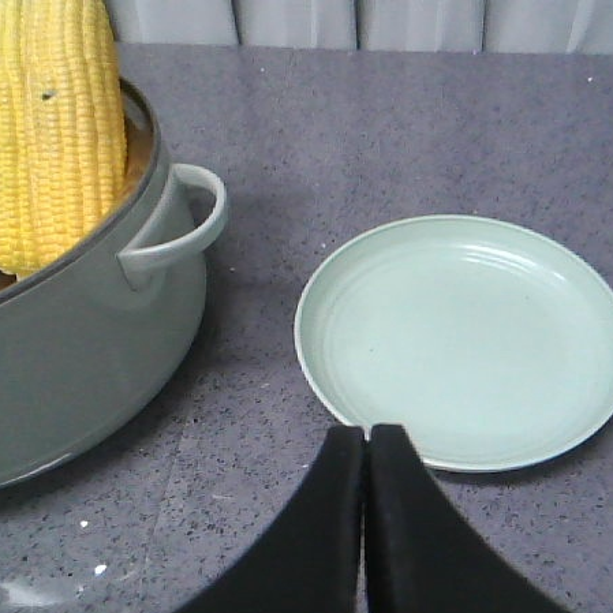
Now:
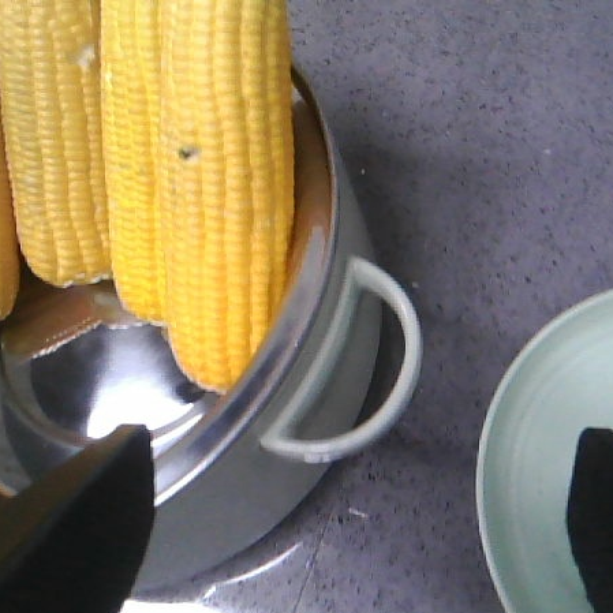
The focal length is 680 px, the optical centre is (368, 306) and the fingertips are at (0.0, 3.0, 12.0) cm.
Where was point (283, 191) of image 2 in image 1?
[118, 126]
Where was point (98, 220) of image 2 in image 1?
out of view
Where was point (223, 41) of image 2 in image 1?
[71, 27]
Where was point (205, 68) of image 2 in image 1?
[59, 42]
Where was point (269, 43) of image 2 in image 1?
[101, 34]
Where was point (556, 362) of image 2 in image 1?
[343, 280]
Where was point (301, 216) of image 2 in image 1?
[133, 151]
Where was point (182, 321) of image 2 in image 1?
[46, 222]
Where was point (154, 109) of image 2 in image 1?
[19, 94]
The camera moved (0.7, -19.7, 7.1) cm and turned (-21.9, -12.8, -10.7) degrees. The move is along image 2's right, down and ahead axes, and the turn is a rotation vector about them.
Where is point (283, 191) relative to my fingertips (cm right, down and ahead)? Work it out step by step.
Match in image 1: (118, 126)
Lens distortion: small
Without the rotation = (118, 126) rotated by (21.9, 12.8, 10.7) degrees = (316, -219)
Parallax in y = -219 - 191 = -410 px
Pixels from centre = -219 - 306 = -525 px
Depth = (focal length * move down - pixels from centre * move ahead) / parallax = (680 * (-19.7) - (-525) * 7.1) / (-410) = (-13396 - (-3727.5)) / (-410) = -9668.5 / (-410) = 23.6 cm
Right of the camera = (x - centre x) * depth / focal length = (283 - 368) * 23.6 / 680 = -3.0 cm
Down from the camera = (y - centre y) * depth / focal length = (191 - 306) * 23.6 / 680 = -4.0 cm
Offset = (right, down, depth) - fingertips = (-3.0, -4.0, 23.6) - (0.0, 3.0, 12.0) = (-3.0, -7.0, 11.6) cm
Between the fingers? no
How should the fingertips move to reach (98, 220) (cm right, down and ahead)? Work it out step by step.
Match in image 1: out of view, so can't triangulate
Depth by eye ~ 28.8 cm
Right of the camera = (x - centre x) * depth / focal length = (98 - 368) * 28.8 / 680 = -11.4 cm
Down from the camera = (y - centre y) * depth / focal length = (220 - 306) * 28.8 / 680 = -3.6 cm
Offset = (right, down, depth) - fingertips = (-11.4, -3.6, 28.8) - (0.0, 3.0, 12.0) = (-11.4, -6.6, 16.8) cm
Between the fingers? no
